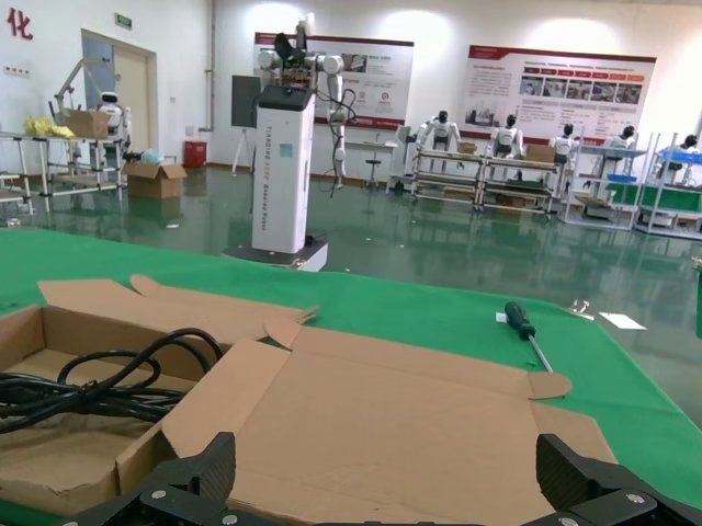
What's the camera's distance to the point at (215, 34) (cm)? 653.2 cm
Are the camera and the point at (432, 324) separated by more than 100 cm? no
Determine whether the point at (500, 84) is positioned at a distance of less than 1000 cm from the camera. yes
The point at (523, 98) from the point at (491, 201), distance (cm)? 153.4 cm
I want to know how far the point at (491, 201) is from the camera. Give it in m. 6.232 m
